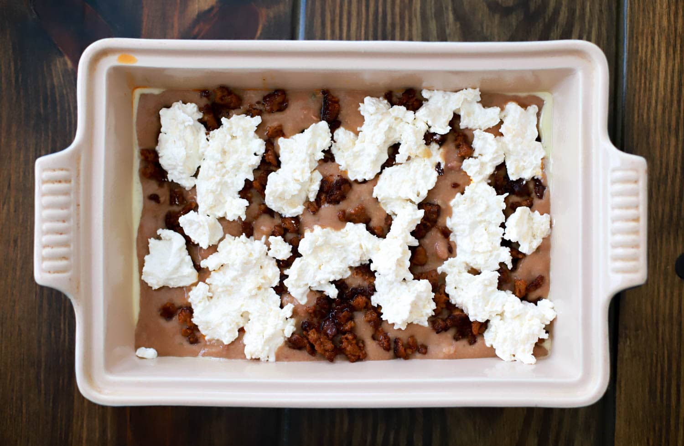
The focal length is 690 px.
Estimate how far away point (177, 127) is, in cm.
45.6
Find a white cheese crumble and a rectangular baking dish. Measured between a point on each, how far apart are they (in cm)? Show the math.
White cheese crumble: at (243, 299), depth ≈ 46.2 cm
Rectangular baking dish: at (502, 68), depth ≈ 42.6 cm
Gap in the image plane ≈ 22.0 cm
Depth gap = 46.2 − 42.6 = 3.6 cm
Total distance = √(gap in the image plane² + depth gap²) = √(22.0² + 3.6²) = 22.3 cm
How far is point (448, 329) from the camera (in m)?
0.466
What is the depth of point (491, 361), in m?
0.460
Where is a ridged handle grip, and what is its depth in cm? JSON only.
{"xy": [57, 220], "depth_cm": 41.1}
